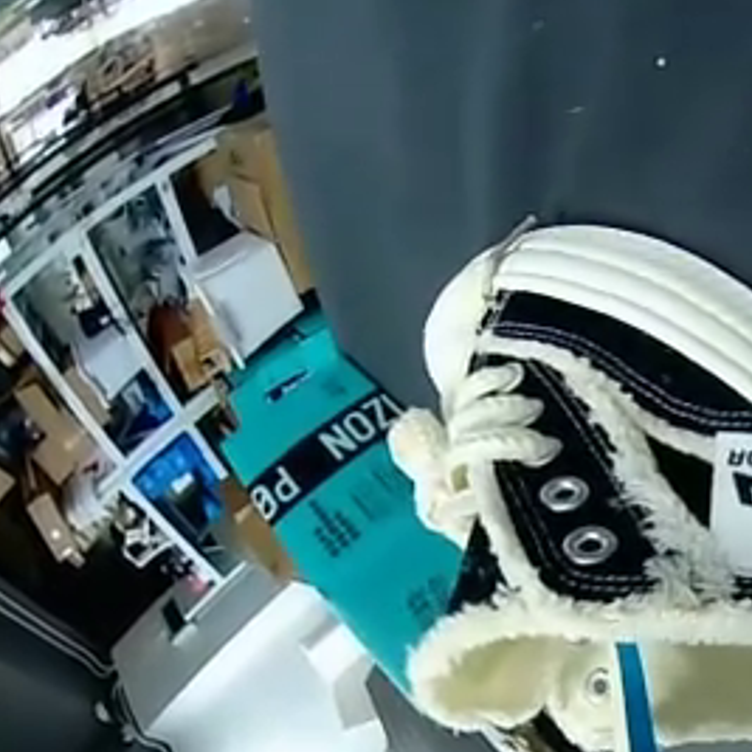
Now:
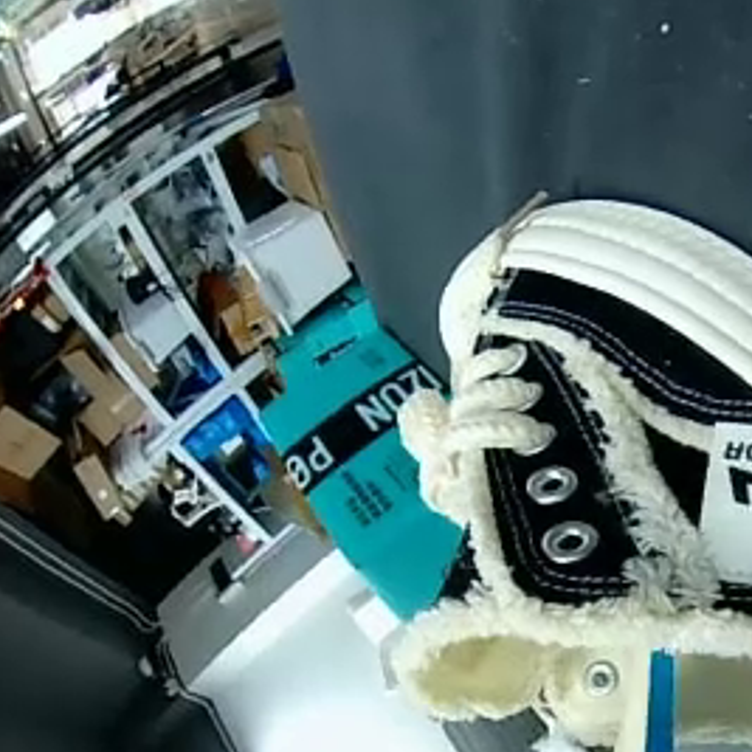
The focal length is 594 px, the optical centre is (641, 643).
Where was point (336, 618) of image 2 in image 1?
[289, 657]
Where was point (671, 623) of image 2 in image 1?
[696, 615]
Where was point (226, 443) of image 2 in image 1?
[177, 481]
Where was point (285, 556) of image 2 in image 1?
[237, 596]
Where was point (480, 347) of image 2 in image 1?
[475, 366]
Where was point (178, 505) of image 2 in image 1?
[130, 545]
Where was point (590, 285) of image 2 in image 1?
[584, 306]
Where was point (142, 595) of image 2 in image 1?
[95, 639]
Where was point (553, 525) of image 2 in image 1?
[571, 530]
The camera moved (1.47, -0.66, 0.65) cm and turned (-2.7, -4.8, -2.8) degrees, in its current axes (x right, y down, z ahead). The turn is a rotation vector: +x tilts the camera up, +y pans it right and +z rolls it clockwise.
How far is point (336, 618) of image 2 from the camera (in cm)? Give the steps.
Same point in image 1: (289, 657)
Lens distortion: too large to triangulate
Depth ~ 299.8 cm
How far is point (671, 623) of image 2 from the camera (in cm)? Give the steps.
Same point in image 1: (696, 615)
Lens distortion: small
Without the rotation = (696, 615) rotated by (2.7, 4.8, 2.8) degrees = (749, 590)
Parallax in x = 749 - 671 = 78 px
Pixels from centre = 749 - 641 = 108 px
Depth = (focal length * move right - pixels from centre * move ahead) / parallax = (594 * 1.47 - 108 * 0.65) / 78 = (873.18 - 70.2) / 78 = 802.98 / 78 = 10.3 cm
